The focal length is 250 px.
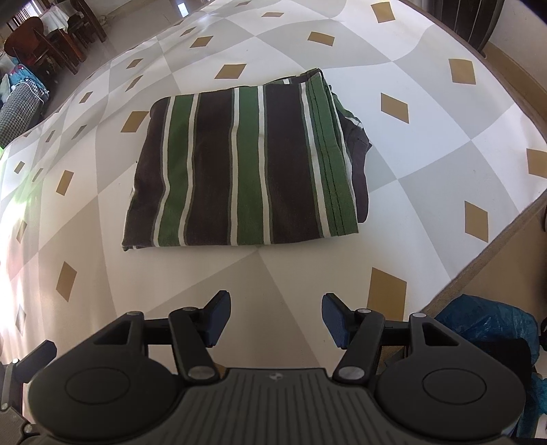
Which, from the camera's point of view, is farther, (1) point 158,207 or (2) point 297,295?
(1) point 158,207

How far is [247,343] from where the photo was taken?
0.659 feet

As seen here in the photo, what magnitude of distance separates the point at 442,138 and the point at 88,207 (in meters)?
0.500

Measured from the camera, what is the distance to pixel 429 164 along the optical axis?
26.5cm

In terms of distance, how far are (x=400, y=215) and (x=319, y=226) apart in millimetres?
105

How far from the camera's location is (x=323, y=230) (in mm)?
197

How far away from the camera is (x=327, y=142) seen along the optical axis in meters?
0.228

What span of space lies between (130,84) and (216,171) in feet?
1.339

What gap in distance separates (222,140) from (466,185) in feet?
0.999

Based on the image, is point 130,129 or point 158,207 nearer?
point 158,207

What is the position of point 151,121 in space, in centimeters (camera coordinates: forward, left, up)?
(25.2, 14.5, 13.7)

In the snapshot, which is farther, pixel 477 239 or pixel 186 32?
pixel 186 32

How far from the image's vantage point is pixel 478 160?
10.33 inches

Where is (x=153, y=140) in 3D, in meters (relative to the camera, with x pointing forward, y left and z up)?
(0.244, 0.134, 0.108)

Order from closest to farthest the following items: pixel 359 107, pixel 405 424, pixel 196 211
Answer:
pixel 405 424 < pixel 196 211 < pixel 359 107

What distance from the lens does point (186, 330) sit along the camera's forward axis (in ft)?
0.256

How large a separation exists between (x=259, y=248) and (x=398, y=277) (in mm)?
132

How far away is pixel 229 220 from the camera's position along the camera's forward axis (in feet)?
0.716

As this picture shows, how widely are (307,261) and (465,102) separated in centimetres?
36.0

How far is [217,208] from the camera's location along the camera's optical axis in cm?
22.5

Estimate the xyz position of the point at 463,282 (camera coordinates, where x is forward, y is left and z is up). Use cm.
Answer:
(22.5, -21.0, -4.9)

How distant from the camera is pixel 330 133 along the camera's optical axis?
0.752 feet

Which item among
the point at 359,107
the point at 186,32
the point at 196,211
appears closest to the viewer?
the point at 196,211
